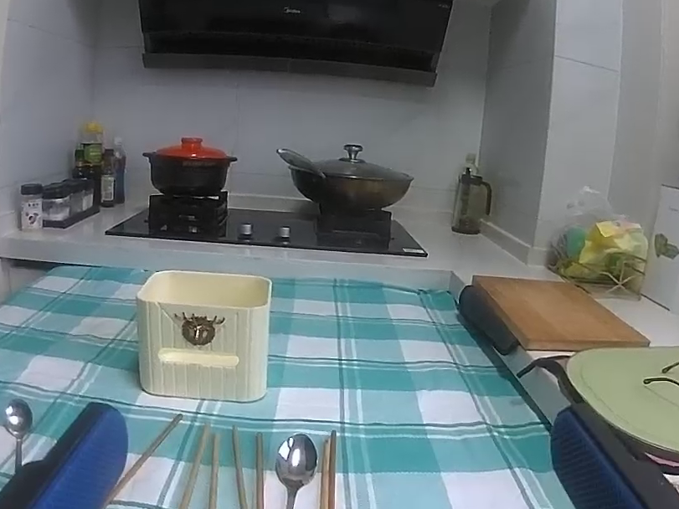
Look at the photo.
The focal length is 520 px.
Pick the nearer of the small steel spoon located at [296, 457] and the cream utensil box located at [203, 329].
Closer: the small steel spoon
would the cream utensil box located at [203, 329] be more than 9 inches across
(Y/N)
N
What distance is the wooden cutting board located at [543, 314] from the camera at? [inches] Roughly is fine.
Estimated at 30 inches.
